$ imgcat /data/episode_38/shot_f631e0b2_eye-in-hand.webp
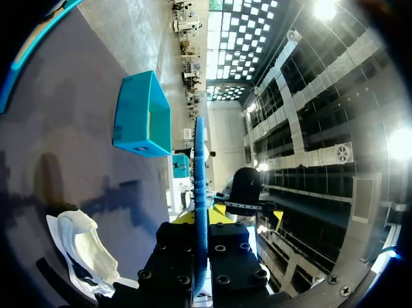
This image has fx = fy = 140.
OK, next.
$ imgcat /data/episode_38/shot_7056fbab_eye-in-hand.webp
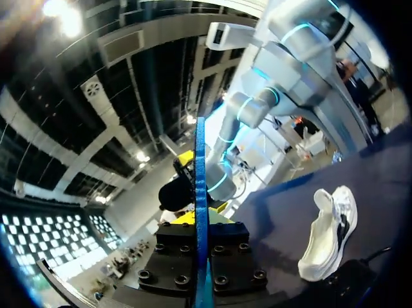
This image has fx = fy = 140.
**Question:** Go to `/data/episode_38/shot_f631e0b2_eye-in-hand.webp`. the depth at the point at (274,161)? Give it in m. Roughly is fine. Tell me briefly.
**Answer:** Maybe 6.1 m.

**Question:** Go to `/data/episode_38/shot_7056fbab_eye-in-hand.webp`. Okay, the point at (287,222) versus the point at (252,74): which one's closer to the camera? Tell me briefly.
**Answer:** The point at (287,222) is closest.

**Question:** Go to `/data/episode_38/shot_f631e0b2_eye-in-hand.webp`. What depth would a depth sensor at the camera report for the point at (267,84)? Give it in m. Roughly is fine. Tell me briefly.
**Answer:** The depth is 6.3 m.

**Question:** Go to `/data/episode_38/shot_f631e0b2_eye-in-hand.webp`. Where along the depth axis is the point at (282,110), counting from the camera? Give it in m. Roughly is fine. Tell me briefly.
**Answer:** Estimated at 5.4 m.

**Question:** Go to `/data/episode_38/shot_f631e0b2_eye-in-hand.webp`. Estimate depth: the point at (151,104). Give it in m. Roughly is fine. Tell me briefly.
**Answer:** Somewhere near 0.7 m.

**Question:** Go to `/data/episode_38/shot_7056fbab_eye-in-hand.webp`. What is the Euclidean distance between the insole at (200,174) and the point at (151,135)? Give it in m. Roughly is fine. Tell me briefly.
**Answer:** About 7.1 m.

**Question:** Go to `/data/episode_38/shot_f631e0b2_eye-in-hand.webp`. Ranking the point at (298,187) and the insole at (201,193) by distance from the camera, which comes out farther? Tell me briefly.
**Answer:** That would be the point at (298,187).

